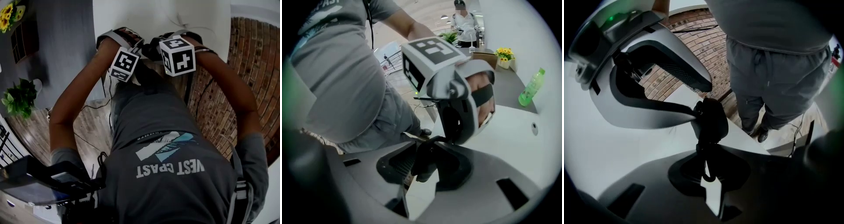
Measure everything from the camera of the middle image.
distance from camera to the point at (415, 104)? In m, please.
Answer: Somewhere near 1.474 m.
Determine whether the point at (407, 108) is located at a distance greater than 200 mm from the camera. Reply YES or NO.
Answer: YES
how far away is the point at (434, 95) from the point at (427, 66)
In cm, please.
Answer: Around 4.0 cm, point to point.
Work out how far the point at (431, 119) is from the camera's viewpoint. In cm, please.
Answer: About 112.3 cm from the camera.
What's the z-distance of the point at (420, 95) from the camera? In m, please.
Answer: It's 0.139 m away.
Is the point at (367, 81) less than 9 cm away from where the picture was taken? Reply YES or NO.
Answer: NO
